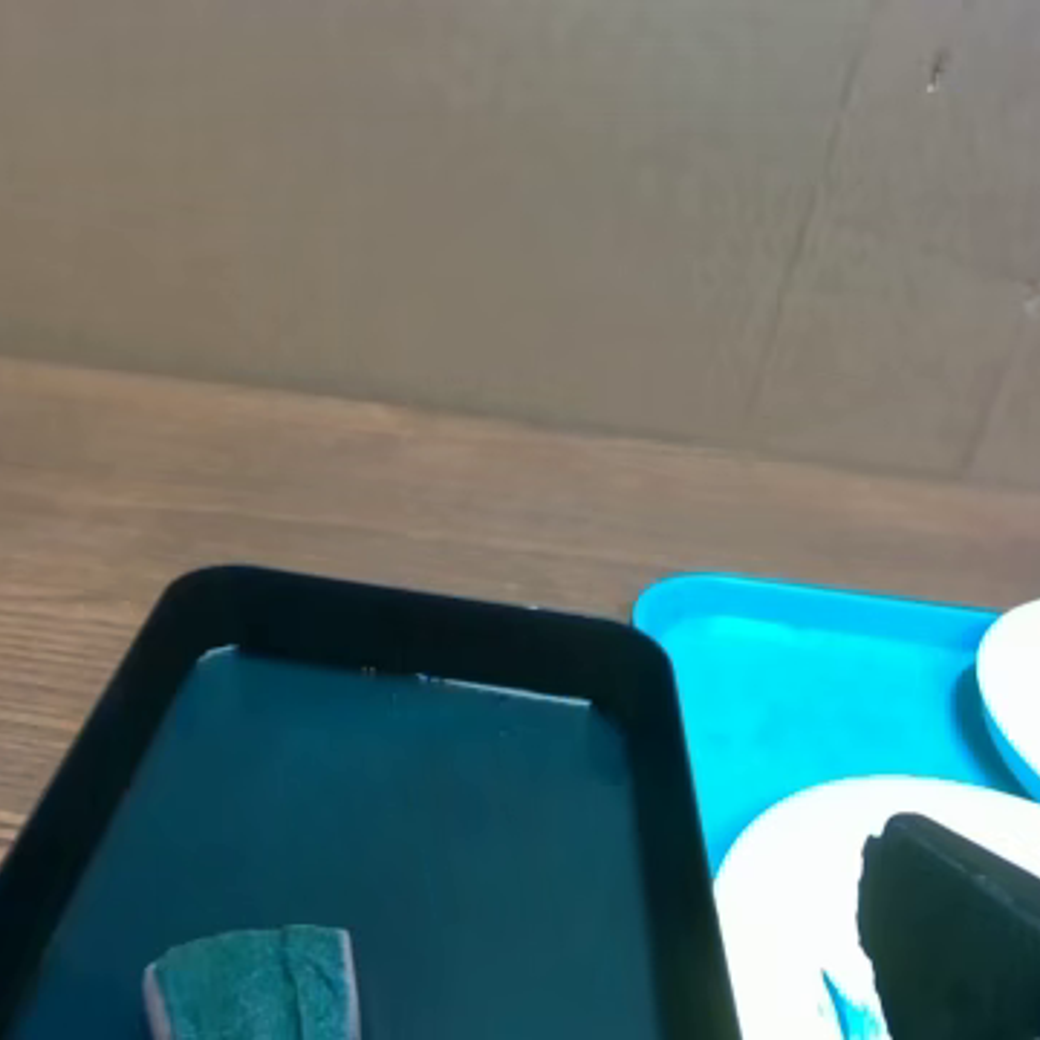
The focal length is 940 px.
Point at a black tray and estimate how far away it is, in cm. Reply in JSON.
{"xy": [379, 764], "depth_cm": 33.3}
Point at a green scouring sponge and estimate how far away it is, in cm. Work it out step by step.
Location: (244, 983)
Endpoints: (145, 982), (353, 982)
Size in the image = 353 − 145 = 208 px
Actual size ≈ 5.1 cm
Distance from the camera = focal length × actual size / size in the image = 940 × 5.1 / 208 = 23.0 cm
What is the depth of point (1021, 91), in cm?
50.5
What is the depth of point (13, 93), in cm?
56.8
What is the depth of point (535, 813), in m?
0.320
